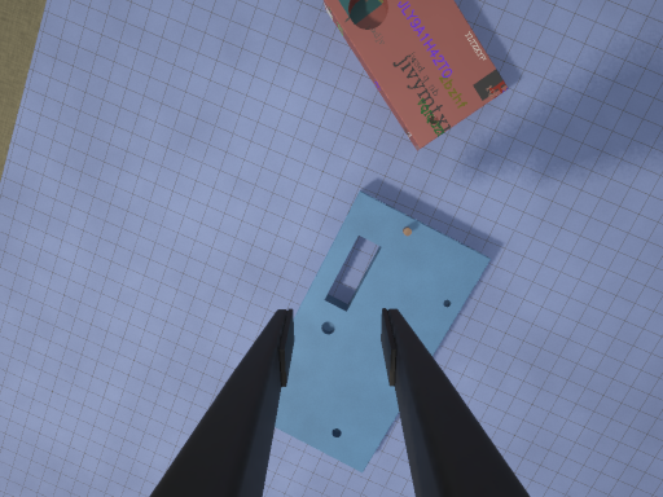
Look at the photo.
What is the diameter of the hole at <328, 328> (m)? approx. 0.008 metres
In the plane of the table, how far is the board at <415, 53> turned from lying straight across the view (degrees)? approx. 56°
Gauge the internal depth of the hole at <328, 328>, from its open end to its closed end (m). approx. 0.006 metres
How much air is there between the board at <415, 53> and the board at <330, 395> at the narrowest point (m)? approx. 0.037 metres
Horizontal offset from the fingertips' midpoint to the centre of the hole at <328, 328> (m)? approx. 0.041 metres
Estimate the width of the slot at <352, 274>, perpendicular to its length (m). approx. 0.016 metres
